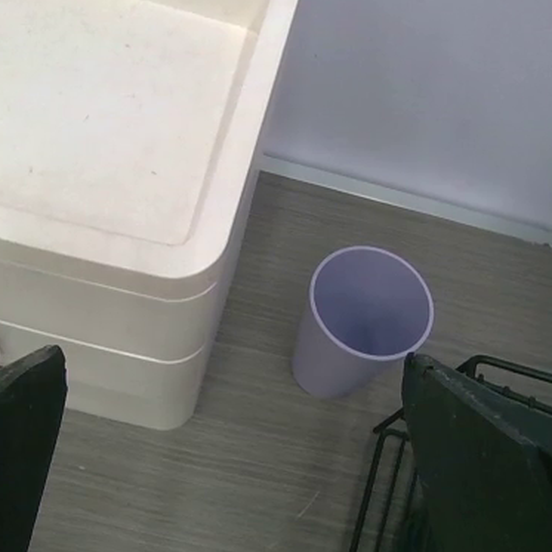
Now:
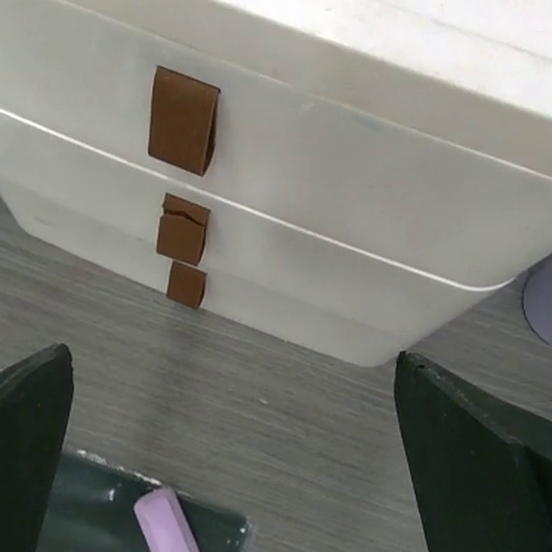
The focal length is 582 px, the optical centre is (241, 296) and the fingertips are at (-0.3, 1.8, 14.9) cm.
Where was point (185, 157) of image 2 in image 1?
out of view
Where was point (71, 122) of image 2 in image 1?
out of view
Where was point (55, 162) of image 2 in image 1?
out of view
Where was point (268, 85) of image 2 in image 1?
out of view
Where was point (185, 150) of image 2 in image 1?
out of view
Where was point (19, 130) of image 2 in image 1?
out of view
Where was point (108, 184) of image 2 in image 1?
out of view
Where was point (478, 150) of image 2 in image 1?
[96, 282]
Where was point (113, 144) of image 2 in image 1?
out of view
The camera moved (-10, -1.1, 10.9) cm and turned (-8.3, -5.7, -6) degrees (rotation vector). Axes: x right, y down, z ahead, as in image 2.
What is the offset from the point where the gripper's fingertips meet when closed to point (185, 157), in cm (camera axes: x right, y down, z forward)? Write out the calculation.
In image 1: out of view, so can't triangulate
Estimated depth ≈ 19.2 cm
Right of the camera = (x - centre x) · depth / focal length = (185 - 241) · 19.2 / 582 = -1.8 cm
Down from the camera = (y - centre y) · depth / focal length = (157 - 296) · 19.2 / 582 = -4.6 cm
Offset = (right, down, depth) - fingertips = (-1.8, -4.6, 19.2) - (-0.3, 1.8, 14.9) = (-1.5, -6.4, 4.3) cm
Would closing now pinch that exact spot? no
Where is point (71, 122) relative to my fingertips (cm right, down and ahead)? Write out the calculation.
In image 1: out of view, so can't triangulate
Estimated depth ≈ 21.9 cm
Right of the camera = (x - centre x) · depth / focal length = (71 - 241) · 21.9 / 582 = -6.4 cm
Down from the camera = (y - centre y) · depth / focal length = (122 - 296) · 21.9 / 582 = -6.5 cm
Offset = (right, down, depth) - fingertips = (-6.4, -6.5, 21.9) - (-0.3, 1.8, 14.9) = (-6.1, -8.3, 7.0) cm
Would closing now pinch that exact spot? no
